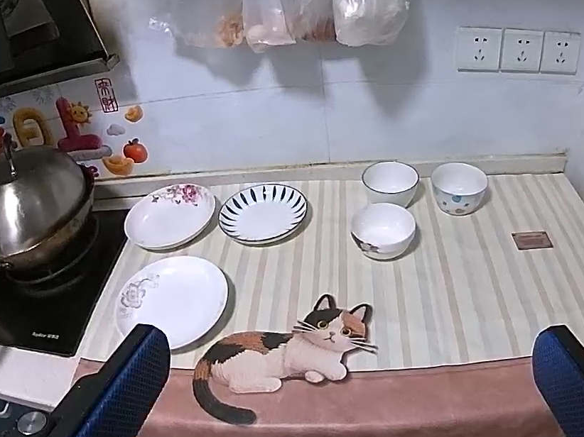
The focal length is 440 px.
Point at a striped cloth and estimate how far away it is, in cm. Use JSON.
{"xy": [462, 298], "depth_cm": 67.7}
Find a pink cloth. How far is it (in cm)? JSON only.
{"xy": [462, 420], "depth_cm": 51.5}
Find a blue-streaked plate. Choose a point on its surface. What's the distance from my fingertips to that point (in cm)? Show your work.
Where the fingertips would meet: at (355, 324), depth ~ 12.9 cm
Blue-streaked plate: at (261, 215), depth ~ 86.7 cm
Ahead = object depth - fingertip depth = 86.7 - 12.9 = 73.8 cm
Right of the fingertips ~ -18.1 cm
Down from the fingertips ~ -1.2 cm
Straight-line distance = sqrt(ahead**2 + right**2 + down**2) = sqrt(73.8**2 + (-18.1)**2 + (-1.2)**2) = 76.0 cm
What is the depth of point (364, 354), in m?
0.606
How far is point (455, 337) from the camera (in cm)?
61.9
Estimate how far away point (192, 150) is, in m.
0.899
